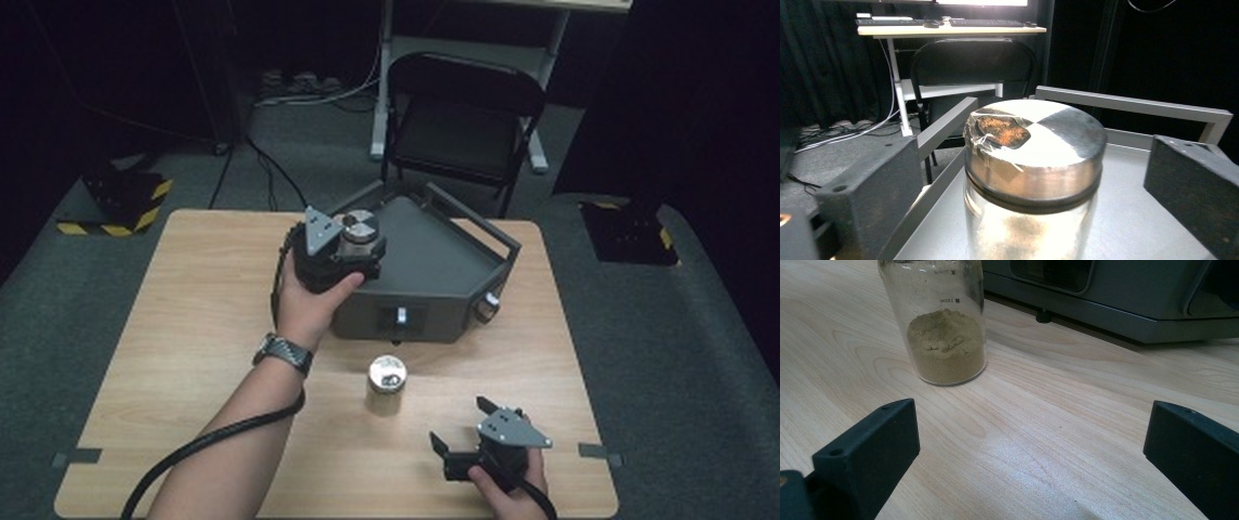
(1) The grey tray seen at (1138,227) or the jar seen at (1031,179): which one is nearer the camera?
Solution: the jar
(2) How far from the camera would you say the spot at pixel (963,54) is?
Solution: about 34.0 inches
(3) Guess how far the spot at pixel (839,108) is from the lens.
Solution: about 70.6 inches
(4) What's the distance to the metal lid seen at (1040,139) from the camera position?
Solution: about 3.5 inches
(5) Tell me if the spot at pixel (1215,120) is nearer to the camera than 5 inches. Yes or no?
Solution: no
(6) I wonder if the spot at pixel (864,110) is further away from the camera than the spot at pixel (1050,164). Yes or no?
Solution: yes
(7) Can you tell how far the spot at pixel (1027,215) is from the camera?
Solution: about 3.2 inches
